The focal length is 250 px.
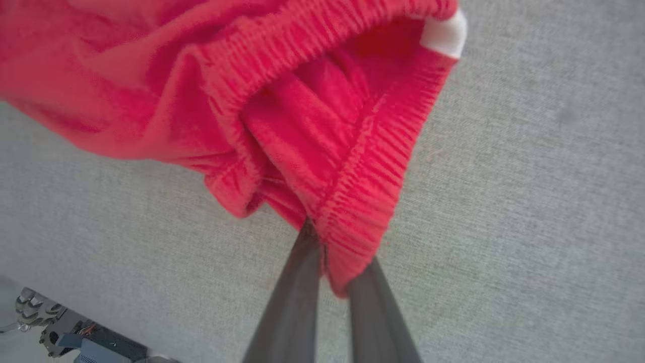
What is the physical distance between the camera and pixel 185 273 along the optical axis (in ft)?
0.46

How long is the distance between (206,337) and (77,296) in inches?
3.90

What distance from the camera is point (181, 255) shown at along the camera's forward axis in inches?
5.45

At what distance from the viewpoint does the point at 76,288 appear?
15.8cm

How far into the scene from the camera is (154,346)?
15.4cm

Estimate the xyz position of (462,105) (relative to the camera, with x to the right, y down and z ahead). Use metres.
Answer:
(0.062, -0.033, 0.110)

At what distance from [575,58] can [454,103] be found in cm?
5.5

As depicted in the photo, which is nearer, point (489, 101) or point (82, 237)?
point (489, 101)

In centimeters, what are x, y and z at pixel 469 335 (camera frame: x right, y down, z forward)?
(6.9, 7.3, 11.6)

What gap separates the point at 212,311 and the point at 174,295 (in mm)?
25

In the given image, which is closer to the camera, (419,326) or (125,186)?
(419,326)

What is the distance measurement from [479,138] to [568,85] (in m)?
0.04

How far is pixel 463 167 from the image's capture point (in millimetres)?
111

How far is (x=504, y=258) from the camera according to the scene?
0.11m

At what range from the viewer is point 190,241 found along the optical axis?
0.14m

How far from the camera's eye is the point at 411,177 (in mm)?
115

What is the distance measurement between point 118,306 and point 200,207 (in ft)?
0.31

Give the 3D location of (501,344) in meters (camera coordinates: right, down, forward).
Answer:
(0.083, 0.077, 0.114)

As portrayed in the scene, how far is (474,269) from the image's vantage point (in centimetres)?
11.3

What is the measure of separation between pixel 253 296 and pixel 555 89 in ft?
0.57

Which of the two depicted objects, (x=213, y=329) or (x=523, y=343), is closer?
(x=523, y=343)
